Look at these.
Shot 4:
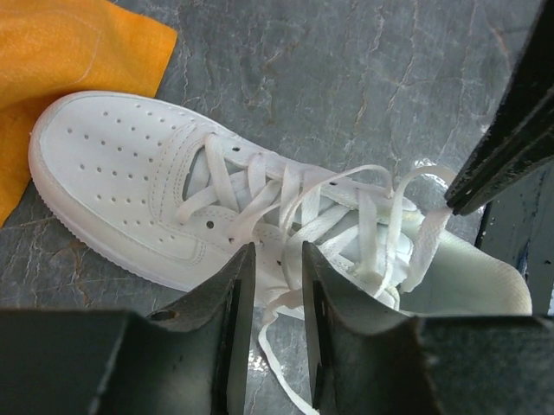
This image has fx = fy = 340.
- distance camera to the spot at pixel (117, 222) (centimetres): 16.9
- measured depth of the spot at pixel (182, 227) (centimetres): 16.6
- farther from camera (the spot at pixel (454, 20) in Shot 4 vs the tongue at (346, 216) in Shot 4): spot at pixel (454, 20) in Shot 4
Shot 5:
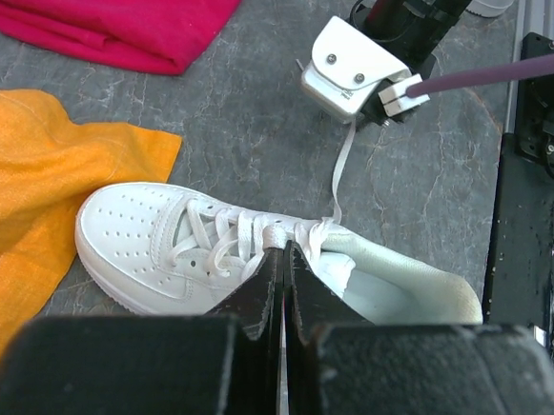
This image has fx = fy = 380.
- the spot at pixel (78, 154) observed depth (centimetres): 27.8
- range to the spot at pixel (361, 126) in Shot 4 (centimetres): 28.8
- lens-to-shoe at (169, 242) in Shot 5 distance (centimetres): 24.9
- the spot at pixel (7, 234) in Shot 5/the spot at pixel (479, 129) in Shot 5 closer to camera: spot at pixel (7, 234) in Shot 5
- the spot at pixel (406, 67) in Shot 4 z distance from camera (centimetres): 31.2
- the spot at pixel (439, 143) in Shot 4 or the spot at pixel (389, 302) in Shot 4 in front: spot at pixel (389, 302) in Shot 4
